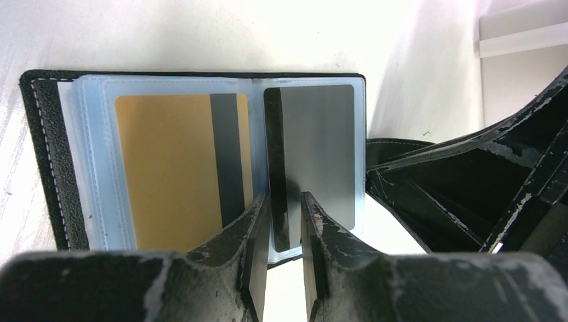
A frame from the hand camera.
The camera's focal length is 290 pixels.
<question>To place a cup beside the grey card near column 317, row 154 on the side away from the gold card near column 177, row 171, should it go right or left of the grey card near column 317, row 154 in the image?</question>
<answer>right</answer>
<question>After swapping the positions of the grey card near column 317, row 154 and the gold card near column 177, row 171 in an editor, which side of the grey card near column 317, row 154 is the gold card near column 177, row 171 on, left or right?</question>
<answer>right</answer>
